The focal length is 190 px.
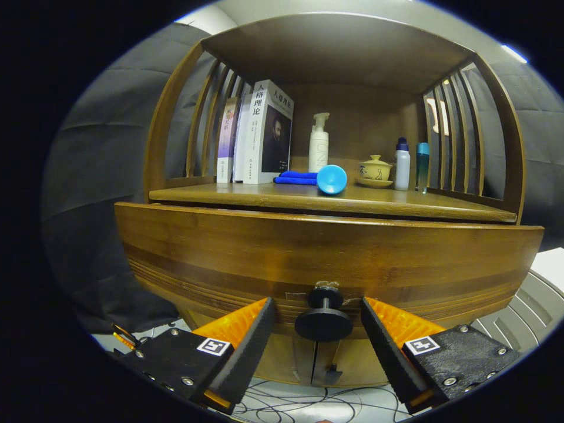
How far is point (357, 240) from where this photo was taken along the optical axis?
0.120 metres

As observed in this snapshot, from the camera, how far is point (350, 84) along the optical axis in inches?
17.12

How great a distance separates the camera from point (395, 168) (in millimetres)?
363

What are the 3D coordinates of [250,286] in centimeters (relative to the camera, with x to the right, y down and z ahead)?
(-2.9, 7.2, 15.1)

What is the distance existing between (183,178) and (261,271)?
0.276 metres

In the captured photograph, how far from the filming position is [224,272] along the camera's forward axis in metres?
0.155

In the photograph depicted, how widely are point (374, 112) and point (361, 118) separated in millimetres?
49

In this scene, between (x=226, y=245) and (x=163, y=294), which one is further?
(x=163, y=294)

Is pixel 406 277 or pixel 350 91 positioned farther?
pixel 350 91

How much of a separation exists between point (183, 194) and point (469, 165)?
48.8 centimetres

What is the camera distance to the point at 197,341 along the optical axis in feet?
0.223

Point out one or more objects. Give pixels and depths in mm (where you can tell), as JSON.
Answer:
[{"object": "blue cup", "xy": [332, 179], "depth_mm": 187}, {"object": "table", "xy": [435, 207], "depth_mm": 153}, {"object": "drawer", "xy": [329, 259], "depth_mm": 128}, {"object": "white pump bottle", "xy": [319, 144], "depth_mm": 404}, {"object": "folded blue cloth", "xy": [295, 180], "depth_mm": 376}, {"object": "cabinet", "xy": [318, 365]}]

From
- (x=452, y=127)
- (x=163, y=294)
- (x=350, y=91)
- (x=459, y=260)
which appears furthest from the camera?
(x=350, y=91)

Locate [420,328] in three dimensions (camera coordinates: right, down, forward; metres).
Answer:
(0.075, 0.077, 0.068)

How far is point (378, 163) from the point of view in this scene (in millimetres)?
353

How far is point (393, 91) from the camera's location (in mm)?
402

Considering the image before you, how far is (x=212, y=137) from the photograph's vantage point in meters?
0.388

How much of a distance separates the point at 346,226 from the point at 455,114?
0.433 m
